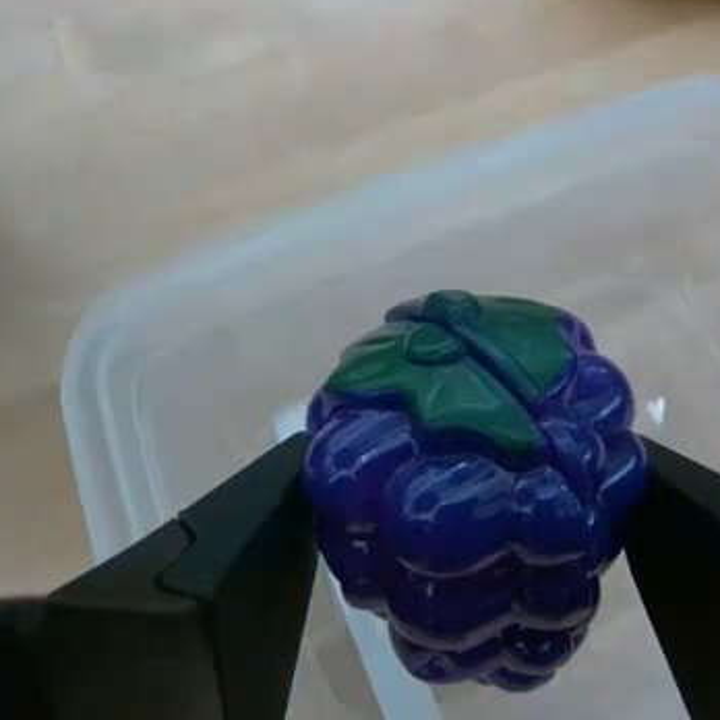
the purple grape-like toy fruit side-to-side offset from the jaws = Left by 0.3 cm
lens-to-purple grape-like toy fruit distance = 7.7 cm
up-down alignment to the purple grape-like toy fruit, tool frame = Up by 1.8 cm
